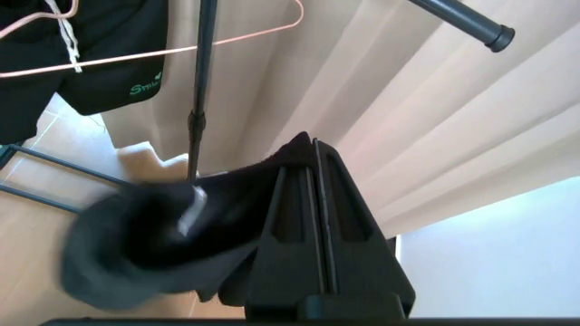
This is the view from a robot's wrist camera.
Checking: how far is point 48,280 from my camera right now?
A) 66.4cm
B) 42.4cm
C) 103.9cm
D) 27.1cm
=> C) 103.9cm
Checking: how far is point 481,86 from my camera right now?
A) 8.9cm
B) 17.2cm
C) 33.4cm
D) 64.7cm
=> D) 64.7cm
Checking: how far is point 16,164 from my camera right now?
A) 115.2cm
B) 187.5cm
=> A) 115.2cm
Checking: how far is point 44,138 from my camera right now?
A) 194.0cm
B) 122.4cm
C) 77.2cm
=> B) 122.4cm
